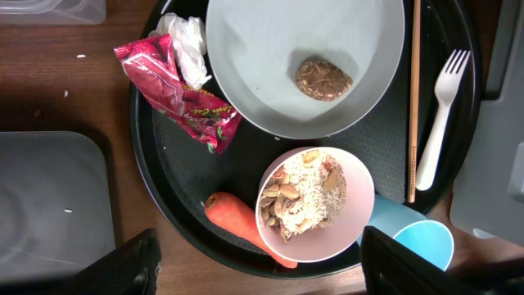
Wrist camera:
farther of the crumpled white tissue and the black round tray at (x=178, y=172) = black round tray
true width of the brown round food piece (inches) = 2
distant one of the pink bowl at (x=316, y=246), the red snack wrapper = pink bowl
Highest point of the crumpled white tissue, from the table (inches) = 2
